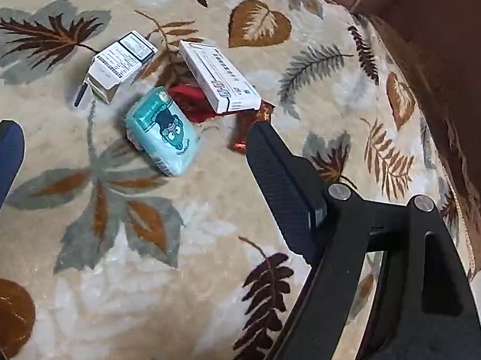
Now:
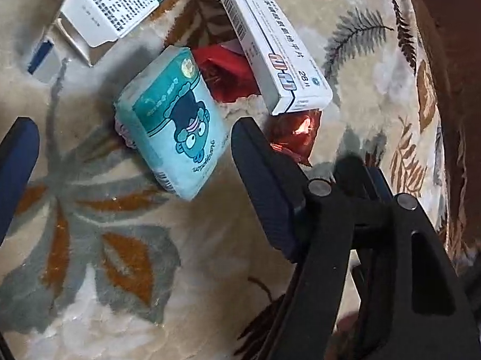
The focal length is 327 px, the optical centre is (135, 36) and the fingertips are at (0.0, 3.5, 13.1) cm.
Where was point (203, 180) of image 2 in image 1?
[186, 163]
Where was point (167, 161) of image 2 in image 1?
[159, 149]
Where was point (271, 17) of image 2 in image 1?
[216, 62]
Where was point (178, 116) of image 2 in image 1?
[160, 121]
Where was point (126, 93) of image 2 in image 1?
[129, 113]
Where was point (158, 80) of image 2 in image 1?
[145, 103]
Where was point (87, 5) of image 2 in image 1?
[102, 67]
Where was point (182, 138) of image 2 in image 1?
[165, 133]
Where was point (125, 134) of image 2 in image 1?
[133, 138]
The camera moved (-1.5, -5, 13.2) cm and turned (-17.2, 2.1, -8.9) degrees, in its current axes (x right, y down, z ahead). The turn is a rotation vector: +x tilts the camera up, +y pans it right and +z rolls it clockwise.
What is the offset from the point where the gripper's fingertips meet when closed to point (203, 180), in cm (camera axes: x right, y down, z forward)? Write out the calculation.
Match in image 1: (186, 163)
Lens distortion: significant, but it mostly cancels in the depth
Without the rotation = (186, 163) rotated by (17.2, -2.1, 8.9) degrees = (159, 64)
Disparity in y = 64 - 180 = -116 px
Pixels from centre = 64 - 36 = 28 px
Depth = (focal length · move down - pixels from centre · move ahead) / disparity = (327 · (-5) - 28 · 13.2) / (-116) = (-1635 - 369.6) / (-116) = -2004.6 / (-116) = 17.3 cm
Right of the camera ≈ 3.9 cm
Down from the camera ≈ 8.4 cm
From the fingertips = (right, down, depth) - fingertips = (3.9, 8.4, 17.3) - (0.0, 3.5, 13.1) = (3.9, 4.9, 4.2) cm
Between the fingers? no
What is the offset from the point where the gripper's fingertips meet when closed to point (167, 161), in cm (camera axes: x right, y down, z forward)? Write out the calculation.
Match in image 1: (159, 149)
Lens distortion: small
Without the rotation = (159, 149) rotated by (17.2, -2.1, 8.9) degrees = (137, 48)
Disparity in y = 48 - 161 = -113 px
Pixels from centre = 48 - 36 = 12 px
Depth = (focal length · move down - pixels from centre · move ahead) / disparity = (327 · (-5) - 12 · 13.2) / (-113) = (-1635 - 158.4) / (-113) = -1793.4 / (-113) = 15.9 cm
Right of the camera ≈ 1.6 cm
Down from the camera ≈ 6.4 cm
From the fingertips = (right, down, depth) - fingertips = (1.6, 6.4, 15.9) - (0.0, 3.5, 13.1) = (1.6, 2.9, 2.8) cm
Between the fingers? no
